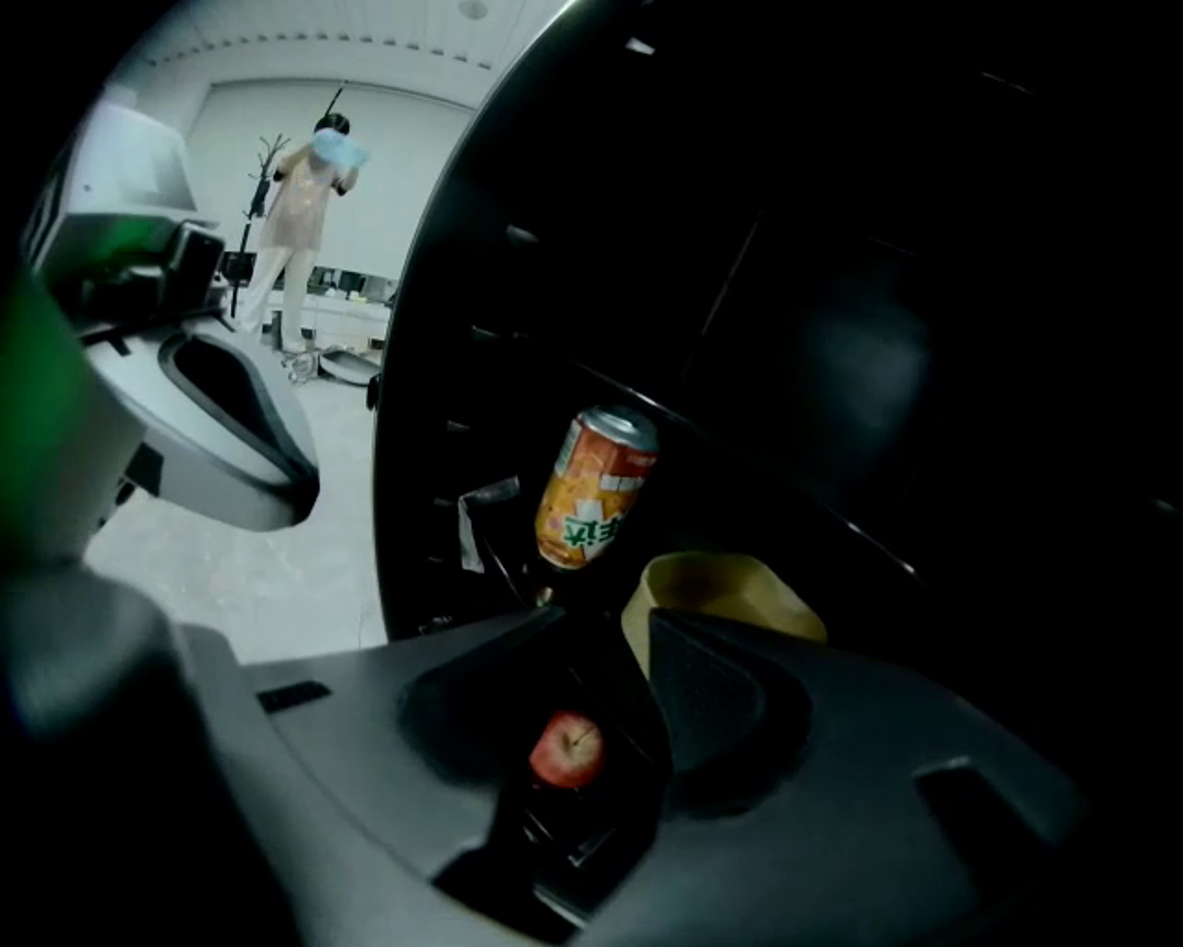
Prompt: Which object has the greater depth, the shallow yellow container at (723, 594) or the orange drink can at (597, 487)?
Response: The shallow yellow container is the more distant one.

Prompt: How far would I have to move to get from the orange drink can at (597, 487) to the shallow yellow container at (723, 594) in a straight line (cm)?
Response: It's about 16.2 centimeters.

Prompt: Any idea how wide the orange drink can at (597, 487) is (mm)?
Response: Something like 58 millimeters.

